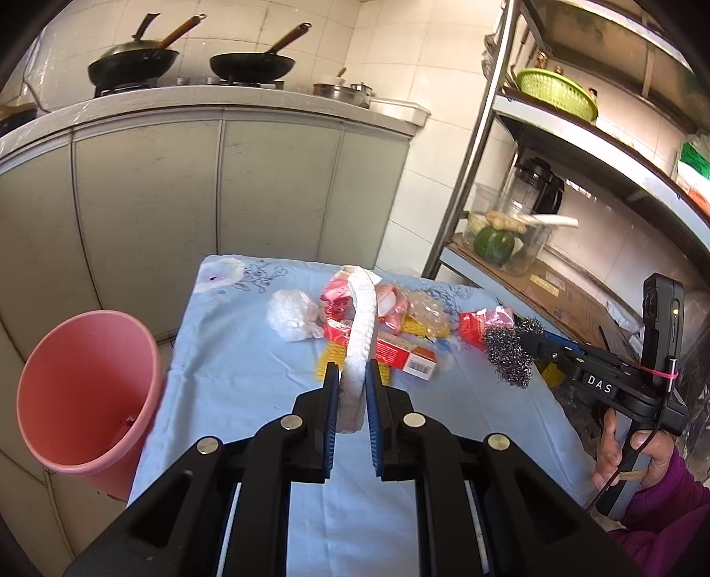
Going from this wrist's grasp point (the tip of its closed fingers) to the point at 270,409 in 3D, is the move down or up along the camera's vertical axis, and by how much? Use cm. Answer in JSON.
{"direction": "down", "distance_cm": 7.0}

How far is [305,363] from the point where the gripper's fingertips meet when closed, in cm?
18.2

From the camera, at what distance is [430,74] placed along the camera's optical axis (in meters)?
0.811

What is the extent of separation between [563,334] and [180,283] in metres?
1.002

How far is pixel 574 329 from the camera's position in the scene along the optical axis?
438 millimetres

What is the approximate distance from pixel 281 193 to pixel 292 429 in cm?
82.1

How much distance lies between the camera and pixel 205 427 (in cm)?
20.6

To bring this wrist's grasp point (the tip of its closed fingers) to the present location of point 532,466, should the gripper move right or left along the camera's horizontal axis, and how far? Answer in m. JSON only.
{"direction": "right", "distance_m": 0.049}

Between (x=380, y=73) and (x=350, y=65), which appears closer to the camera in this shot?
(x=380, y=73)

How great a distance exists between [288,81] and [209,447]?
57.75 inches

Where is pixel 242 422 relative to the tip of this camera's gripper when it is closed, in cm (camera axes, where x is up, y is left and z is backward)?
(-7.8, 10.3, -9.2)

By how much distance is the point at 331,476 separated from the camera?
203 mm

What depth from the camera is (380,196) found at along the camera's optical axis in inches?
43.38

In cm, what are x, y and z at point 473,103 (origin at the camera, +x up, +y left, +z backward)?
(74.0, -45.2, -75.4)

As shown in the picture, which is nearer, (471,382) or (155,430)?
(155,430)

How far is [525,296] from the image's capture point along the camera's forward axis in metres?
0.512

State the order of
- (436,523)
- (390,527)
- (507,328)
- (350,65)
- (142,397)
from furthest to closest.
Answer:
(350,65)
(142,397)
(507,328)
(390,527)
(436,523)

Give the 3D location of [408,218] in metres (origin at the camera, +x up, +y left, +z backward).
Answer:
(0.367, -0.245, -1.155)

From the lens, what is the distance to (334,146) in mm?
797

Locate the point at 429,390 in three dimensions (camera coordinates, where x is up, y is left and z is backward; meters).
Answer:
(-0.107, -0.092, -0.308)

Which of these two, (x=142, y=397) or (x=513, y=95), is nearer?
(x=142, y=397)

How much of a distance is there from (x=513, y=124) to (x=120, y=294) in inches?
43.87

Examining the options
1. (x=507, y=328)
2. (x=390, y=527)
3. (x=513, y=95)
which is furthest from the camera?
(x=513, y=95)

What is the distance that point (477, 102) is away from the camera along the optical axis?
2.427 feet

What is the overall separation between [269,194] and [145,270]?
1.398 feet

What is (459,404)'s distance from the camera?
0.298 meters

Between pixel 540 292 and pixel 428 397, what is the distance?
0.449 metres
